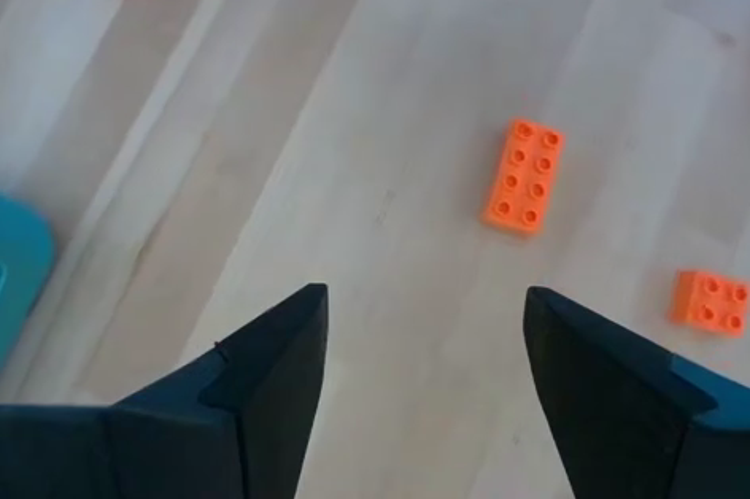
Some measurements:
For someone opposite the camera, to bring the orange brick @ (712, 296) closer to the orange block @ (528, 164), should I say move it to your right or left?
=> right
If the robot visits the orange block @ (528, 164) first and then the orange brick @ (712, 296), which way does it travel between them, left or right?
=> right
